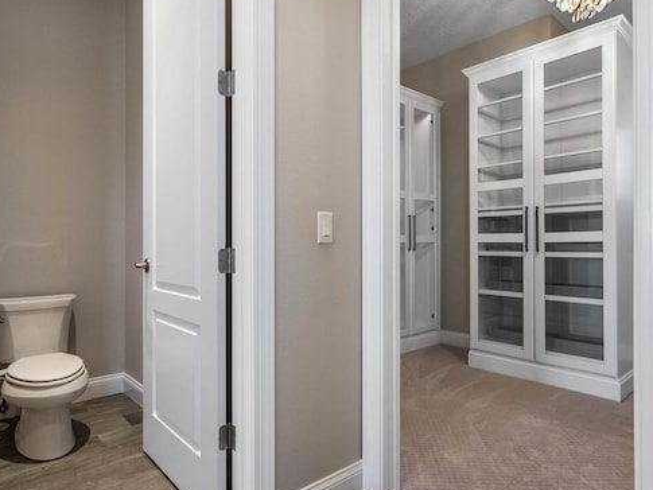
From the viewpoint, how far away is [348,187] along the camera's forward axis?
5.48ft

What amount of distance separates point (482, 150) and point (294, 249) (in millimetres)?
2620

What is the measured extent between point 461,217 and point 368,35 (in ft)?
9.31

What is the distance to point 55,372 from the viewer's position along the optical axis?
6.03 feet

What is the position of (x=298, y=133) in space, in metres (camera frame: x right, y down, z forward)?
(-0.11, -0.40, 1.49)

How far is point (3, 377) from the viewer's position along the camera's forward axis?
2.04 m

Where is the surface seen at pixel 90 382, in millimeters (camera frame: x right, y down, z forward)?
(-1524, 891, 2557)

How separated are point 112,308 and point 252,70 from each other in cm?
203

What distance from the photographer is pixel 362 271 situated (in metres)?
1.72

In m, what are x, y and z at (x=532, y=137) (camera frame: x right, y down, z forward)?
(1.53, -0.80, 3.29)

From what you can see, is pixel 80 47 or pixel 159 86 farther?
pixel 80 47

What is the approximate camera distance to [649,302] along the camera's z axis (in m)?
0.95

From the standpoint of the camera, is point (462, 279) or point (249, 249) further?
point (462, 279)

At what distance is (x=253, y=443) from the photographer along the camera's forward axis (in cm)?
134

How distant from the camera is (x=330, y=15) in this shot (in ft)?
5.27

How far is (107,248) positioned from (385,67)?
2.07 metres

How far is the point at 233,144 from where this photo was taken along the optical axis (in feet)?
4.62

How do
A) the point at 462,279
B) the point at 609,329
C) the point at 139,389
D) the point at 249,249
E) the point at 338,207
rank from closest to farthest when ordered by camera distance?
the point at 249,249 < the point at 338,207 < the point at 139,389 < the point at 609,329 < the point at 462,279

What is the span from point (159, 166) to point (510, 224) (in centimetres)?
272

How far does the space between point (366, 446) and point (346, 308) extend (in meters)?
0.57

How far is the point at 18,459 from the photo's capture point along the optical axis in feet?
6.00

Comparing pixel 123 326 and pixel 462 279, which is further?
pixel 462 279

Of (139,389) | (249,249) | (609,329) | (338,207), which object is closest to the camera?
(249,249)
